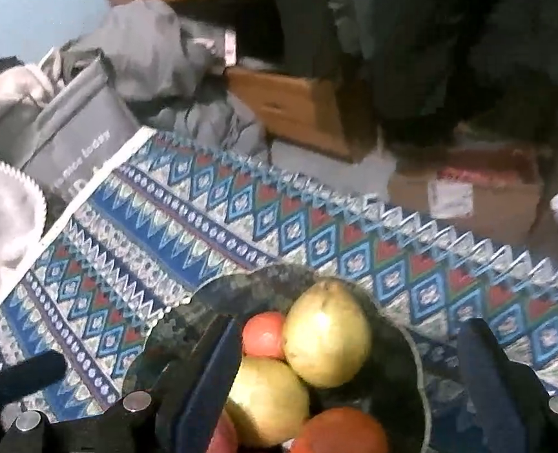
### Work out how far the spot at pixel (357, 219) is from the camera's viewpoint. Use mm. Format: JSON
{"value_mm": 363}

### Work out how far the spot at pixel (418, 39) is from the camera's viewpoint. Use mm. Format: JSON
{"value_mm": 421}

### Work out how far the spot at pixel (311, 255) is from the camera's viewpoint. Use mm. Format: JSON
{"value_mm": 369}

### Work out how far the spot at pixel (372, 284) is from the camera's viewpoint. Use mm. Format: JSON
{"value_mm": 333}

